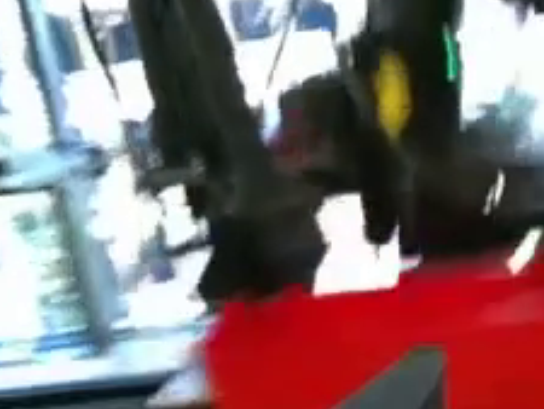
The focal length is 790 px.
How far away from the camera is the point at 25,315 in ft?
10.972

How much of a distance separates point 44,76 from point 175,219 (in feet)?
9.619

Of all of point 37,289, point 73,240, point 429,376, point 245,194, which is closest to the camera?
point 429,376

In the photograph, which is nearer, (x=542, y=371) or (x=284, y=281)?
(x=542, y=371)

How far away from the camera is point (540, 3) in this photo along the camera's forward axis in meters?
0.395

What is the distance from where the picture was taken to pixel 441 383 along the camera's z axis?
90 millimetres

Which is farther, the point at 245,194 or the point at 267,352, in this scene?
the point at 245,194

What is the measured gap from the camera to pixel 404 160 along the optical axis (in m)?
0.478

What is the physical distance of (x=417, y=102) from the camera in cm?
46.4

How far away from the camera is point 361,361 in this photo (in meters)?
0.446

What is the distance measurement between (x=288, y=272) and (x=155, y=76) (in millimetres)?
161

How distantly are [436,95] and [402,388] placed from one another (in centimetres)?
39.2

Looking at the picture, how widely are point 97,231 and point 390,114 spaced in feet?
7.991

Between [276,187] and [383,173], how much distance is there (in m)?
0.090

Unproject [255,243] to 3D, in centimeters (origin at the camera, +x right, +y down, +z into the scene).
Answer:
(-0.9, 2.7, 55.7)

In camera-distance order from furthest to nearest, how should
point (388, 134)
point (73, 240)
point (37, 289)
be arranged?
point (37, 289), point (73, 240), point (388, 134)

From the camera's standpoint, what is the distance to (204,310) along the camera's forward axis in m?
0.569

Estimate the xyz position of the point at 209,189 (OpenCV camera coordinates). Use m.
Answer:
(-0.039, -0.009, 0.559)

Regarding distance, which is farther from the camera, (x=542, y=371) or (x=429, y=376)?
(x=542, y=371)

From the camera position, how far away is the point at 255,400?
0.467 m

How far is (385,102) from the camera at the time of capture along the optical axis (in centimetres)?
46.6

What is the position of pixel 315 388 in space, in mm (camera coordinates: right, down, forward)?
(26, 106, 456)

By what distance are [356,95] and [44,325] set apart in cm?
305.1
